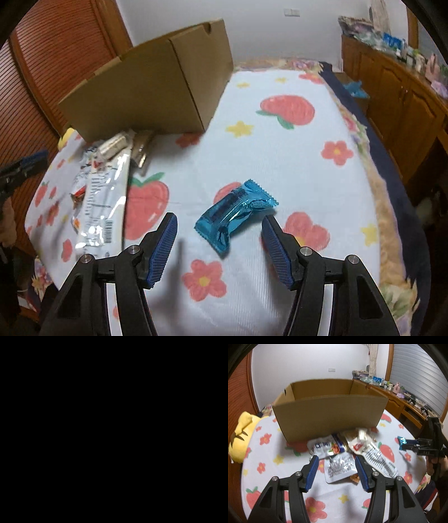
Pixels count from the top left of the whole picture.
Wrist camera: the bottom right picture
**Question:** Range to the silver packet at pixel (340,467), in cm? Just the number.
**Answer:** 16.0

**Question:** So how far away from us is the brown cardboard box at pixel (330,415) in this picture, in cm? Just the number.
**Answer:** 18.7

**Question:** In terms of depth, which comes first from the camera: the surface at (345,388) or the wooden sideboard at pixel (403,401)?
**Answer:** surface at (345,388)

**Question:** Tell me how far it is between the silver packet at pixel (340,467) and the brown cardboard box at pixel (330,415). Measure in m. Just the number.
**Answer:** 0.115

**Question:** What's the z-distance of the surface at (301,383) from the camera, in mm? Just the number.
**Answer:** 290

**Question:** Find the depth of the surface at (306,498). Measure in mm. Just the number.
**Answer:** 125

